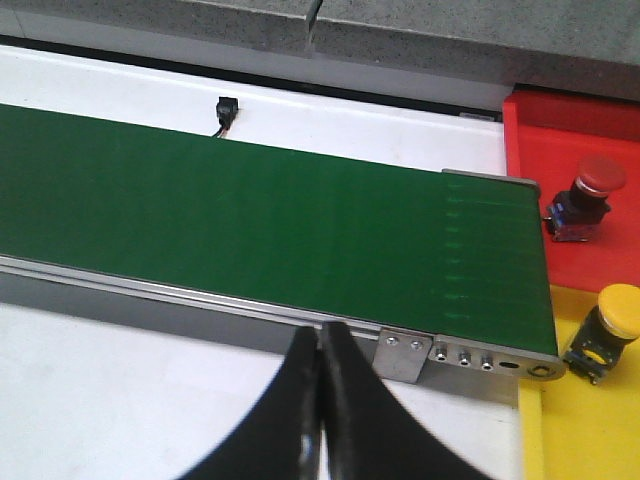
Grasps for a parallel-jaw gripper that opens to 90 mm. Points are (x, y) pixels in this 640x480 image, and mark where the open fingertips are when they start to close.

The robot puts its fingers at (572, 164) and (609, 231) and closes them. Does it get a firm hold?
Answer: Yes

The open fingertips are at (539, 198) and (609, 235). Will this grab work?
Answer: No

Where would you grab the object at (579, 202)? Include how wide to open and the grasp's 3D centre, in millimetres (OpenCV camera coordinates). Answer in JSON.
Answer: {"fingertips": [[553, 180], [622, 213]], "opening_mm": 59, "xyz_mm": [229, -27, 421]}

